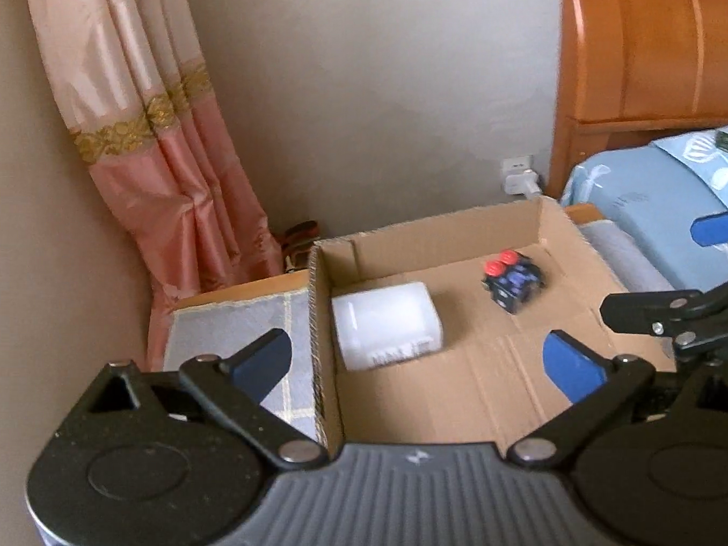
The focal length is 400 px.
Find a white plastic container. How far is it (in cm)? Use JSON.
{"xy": [384, 325], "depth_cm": 31.9}
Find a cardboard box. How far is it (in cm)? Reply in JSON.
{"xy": [486, 388], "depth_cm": 30.8}
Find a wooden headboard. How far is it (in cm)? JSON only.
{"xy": [694, 22], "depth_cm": 66.5}
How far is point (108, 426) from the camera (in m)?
0.05
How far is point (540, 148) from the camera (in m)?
1.01
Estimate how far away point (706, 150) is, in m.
0.66
